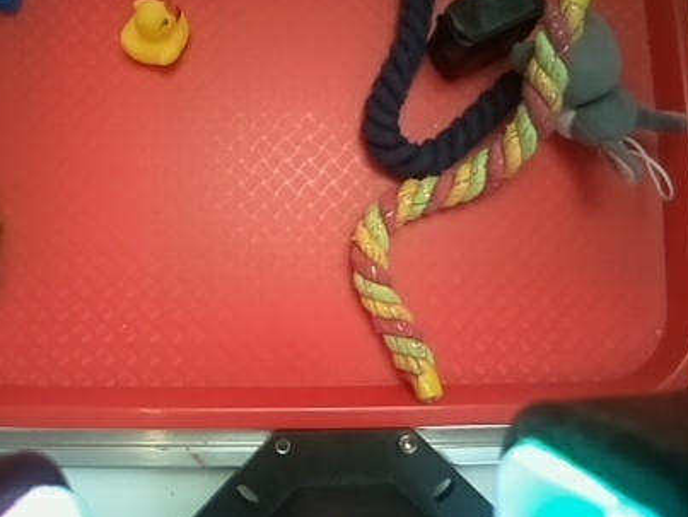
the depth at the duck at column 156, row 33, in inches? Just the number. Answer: 10.8
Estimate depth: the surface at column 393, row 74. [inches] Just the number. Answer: 11.4
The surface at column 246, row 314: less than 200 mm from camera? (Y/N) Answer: N
